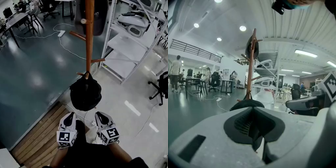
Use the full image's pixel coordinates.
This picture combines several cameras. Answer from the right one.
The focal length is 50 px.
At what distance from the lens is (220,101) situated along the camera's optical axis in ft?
5.223

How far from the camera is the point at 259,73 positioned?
176.9 centimetres

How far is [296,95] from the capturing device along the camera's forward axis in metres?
1.096

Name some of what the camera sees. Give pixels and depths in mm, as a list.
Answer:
- bag (246, 104): 347 mm

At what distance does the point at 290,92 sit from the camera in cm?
180.9

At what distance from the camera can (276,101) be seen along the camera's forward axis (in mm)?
2776

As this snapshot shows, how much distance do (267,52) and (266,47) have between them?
157.6 centimetres

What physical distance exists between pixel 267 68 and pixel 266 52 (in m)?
0.402

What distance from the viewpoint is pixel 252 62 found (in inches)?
15.71

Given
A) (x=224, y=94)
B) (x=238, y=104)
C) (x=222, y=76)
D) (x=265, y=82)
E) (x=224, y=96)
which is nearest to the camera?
(x=238, y=104)

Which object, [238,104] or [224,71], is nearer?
[238,104]

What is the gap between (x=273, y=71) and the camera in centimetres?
114.1

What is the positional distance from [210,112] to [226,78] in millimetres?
4375

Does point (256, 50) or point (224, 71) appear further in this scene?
point (224, 71)

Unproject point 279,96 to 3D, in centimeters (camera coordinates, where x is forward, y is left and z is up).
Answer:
(371.0, -225.1, -102.4)

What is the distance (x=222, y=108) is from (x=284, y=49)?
142.88 inches

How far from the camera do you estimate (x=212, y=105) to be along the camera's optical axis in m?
1.241

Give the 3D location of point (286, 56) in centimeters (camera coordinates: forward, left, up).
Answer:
(251.3, -218.4, 178.8)
